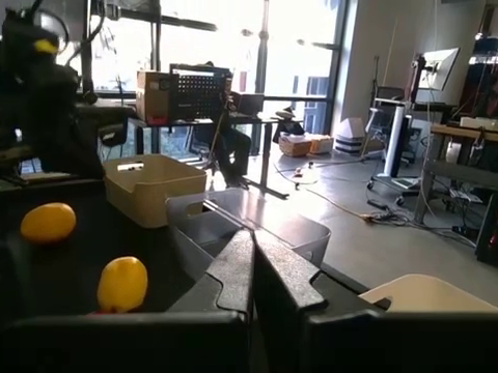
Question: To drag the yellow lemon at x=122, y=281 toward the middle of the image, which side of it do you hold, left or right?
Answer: right

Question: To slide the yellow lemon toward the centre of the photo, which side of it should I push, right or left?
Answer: left

